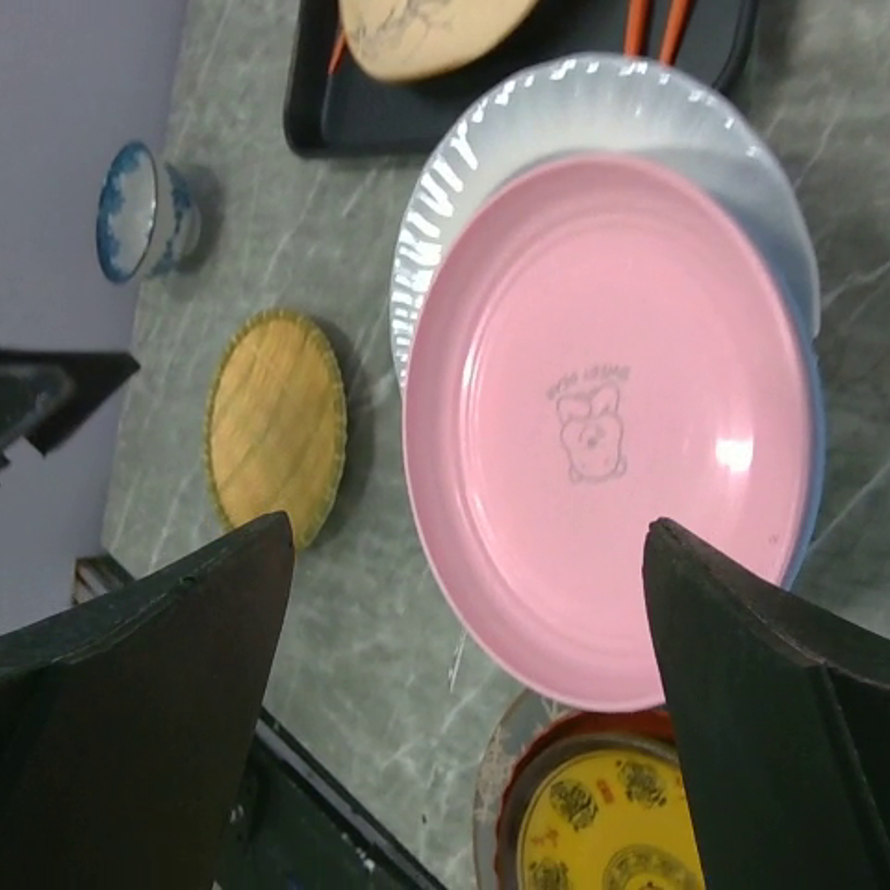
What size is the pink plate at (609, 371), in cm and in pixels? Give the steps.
Actual size ~ 18.8 cm
Edge pixels: (609, 156), (609, 711)
Apparent size = 711 - 156 = 555 px
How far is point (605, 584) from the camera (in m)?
0.278
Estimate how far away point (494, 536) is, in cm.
32.2
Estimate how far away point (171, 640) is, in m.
0.094
